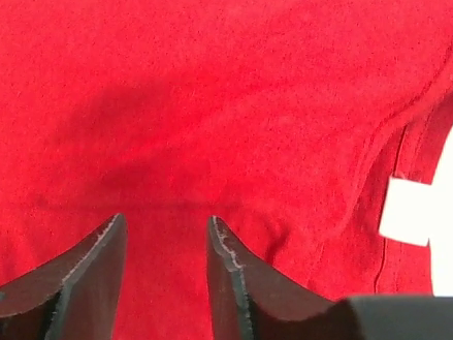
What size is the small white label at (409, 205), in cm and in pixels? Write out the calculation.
True span ≈ 2.9 cm
Edge pixels: (402, 242), (414, 182)
Span in pixels = √((414 - 402)² + (242 - 182)²) = 61 px
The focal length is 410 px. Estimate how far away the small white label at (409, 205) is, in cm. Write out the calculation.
Depth = focal length × true span / span in pixels = 410 × 2.9 / 61 = 19.5 cm
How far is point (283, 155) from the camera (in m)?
0.179
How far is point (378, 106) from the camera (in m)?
0.178
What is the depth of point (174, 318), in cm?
19.4
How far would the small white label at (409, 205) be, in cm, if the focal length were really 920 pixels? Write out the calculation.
Depth = focal length × true span / span in pixels = 920 × 2.9 / 61 = 43.7 cm
